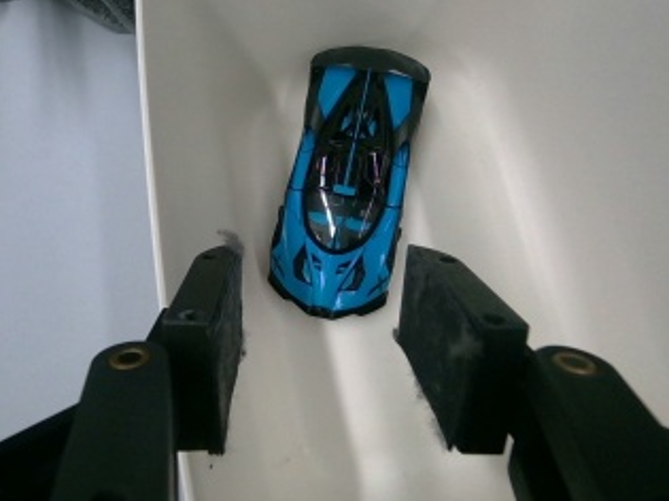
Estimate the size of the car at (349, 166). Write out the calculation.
True span ≈ 15.3 cm
Endpoints: (320, 314), (373, 48)
Apparent span = sqrt((373 - 320)^2 + (314 - 48)^2) = 271 px
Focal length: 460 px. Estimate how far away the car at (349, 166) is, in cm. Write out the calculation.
Depth = focal length * true span / apparent span = 460 * 15.3 / 271 = 26.0 cm
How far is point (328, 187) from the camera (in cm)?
24.9
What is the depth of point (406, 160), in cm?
25.6
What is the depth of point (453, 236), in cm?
26.7
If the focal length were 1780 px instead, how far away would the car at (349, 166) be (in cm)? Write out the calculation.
Depth = focal length * true span / apparent span = 1780 * 15.3 / 271 = 100.5 cm
